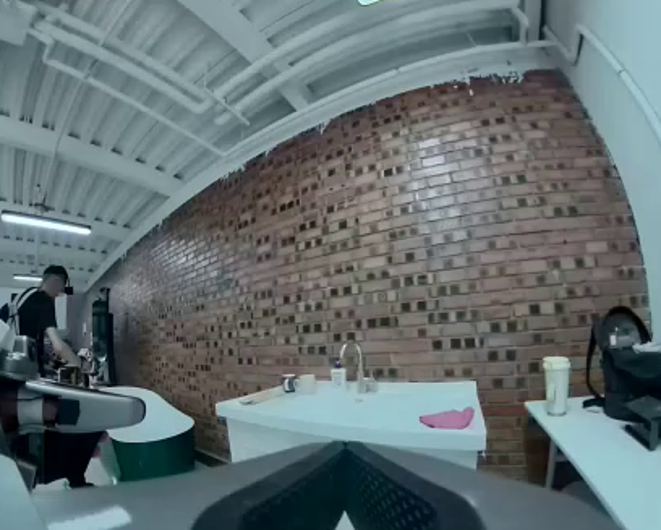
- What distance separates the spot at pixel (465, 234) from the camera?
- approx. 104 cm
- In terms of depth, which comes first from the camera: the spot at pixel (341, 258) or the spot at pixel (201, 376)?
- the spot at pixel (341, 258)
- From where this photo was taken, how far away is the spot at pixel (509, 217)?
- approx. 96 cm
- What's the length of the vector from the spot at pixel (509, 217) to the spot at pixel (443, 256)?
- approx. 36 cm
- What depth would a depth sensor at the camera report for the spot at pixel (443, 256)?
- approx. 107 cm
- Find the depth of the spot at pixel (436, 123).
- approx. 125 cm
- Depth to the spot at pixel (392, 253), please.
- approx. 119 cm
